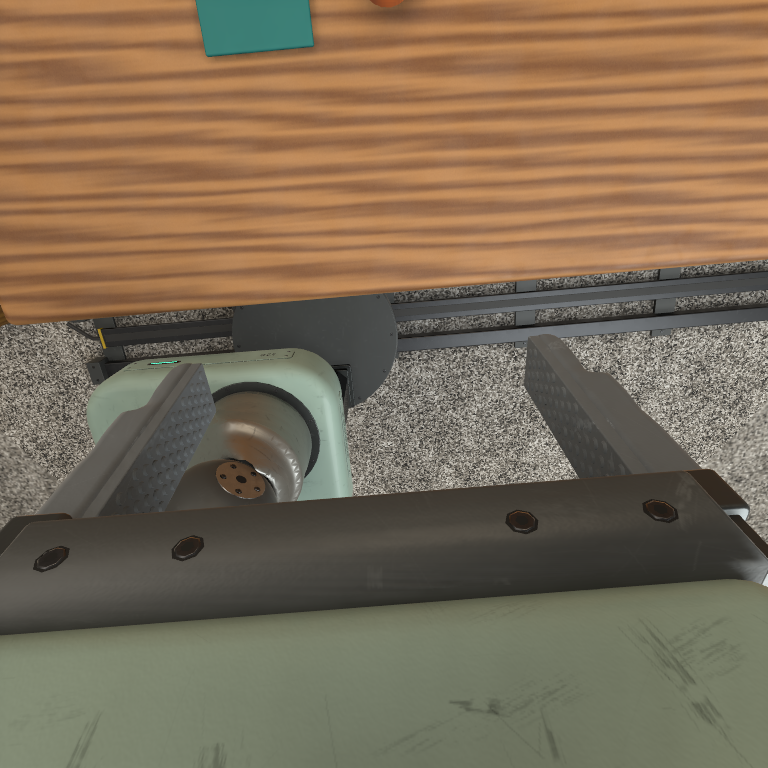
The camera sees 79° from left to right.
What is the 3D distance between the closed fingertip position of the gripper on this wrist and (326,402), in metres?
0.435

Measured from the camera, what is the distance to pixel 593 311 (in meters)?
1.399

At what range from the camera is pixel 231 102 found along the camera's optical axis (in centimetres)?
53.4

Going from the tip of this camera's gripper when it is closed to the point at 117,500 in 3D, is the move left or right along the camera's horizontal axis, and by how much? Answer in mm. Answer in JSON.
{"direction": "left", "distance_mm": 54}

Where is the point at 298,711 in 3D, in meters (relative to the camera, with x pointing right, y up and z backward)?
(-0.009, -0.034, -0.049)

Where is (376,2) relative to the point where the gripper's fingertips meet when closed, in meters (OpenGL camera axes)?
(-0.002, 0.402, -0.331)

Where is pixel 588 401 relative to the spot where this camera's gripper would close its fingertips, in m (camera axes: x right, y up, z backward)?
(0.059, -0.008, 0.043)

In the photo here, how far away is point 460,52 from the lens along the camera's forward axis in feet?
1.703

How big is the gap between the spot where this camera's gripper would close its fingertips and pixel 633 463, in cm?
9.0

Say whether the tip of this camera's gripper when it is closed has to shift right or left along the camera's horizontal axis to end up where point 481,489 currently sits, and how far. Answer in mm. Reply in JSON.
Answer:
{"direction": "right", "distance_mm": 22}

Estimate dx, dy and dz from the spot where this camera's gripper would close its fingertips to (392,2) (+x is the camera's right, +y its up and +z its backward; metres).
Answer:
(0.015, 0.399, -0.327)

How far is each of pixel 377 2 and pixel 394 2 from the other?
18mm

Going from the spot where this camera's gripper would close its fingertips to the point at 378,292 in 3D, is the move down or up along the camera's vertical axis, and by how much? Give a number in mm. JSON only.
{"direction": "up", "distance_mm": 119}

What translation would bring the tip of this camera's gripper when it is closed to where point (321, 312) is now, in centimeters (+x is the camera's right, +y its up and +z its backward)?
(-14.8, 17.2, -98.0)

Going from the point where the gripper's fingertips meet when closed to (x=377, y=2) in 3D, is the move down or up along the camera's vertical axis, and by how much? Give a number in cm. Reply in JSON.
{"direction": "up", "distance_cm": 40.2}

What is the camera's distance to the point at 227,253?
1.956 ft

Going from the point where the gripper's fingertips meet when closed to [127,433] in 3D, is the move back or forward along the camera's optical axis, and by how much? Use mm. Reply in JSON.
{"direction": "back", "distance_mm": 42}

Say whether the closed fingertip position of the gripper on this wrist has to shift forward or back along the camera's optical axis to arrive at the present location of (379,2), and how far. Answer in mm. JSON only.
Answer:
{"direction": "forward", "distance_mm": 329}
